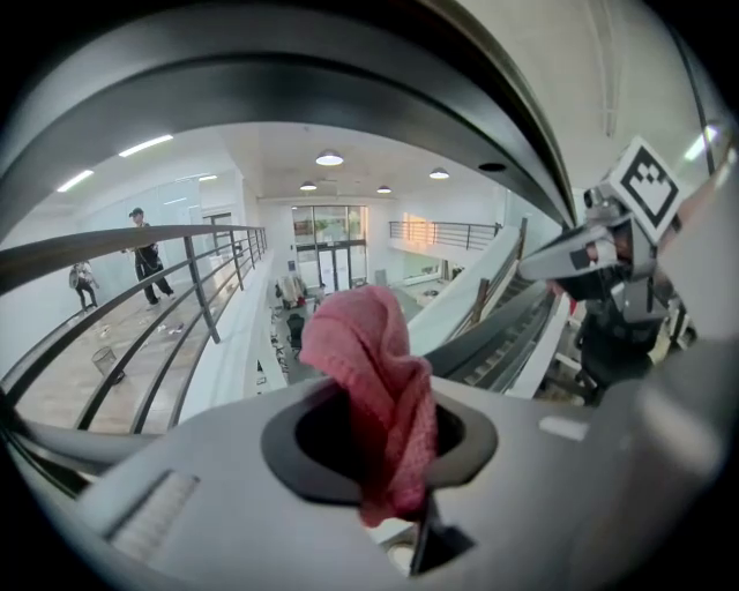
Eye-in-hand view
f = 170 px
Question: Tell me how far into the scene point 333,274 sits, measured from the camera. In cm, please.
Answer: 841.1 centimetres

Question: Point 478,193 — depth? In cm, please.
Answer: 460.1 centimetres

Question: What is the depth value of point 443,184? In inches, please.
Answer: 221.3 inches

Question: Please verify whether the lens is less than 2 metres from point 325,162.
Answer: no

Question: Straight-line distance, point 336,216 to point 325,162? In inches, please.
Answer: 193.0 inches

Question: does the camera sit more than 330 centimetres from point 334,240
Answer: yes

